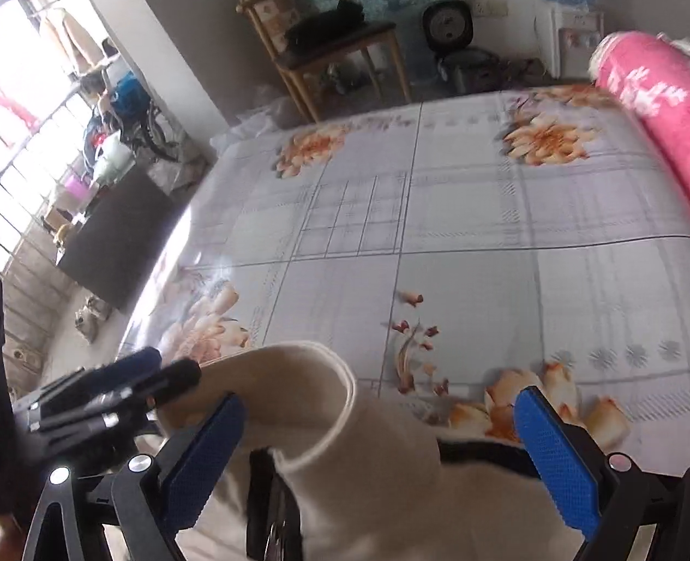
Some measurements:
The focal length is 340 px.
how far away is pixel (x=186, y=431) from the camera in this shot
A. 12.6 cm
B. 8.1 cm
=> B. 8.1 cm
Along the viewing direction, how far away is pixel (x=555, y=338)?
A. 17.0 cm
B. 24.4 cm
=> A. 17.0 cm
I'd like the distance from the camera to pixel (x=159, y=403).
A. 20.8 cm
B. 14.2 cm
C. 9.7 cm
=> B. 14.2 cm
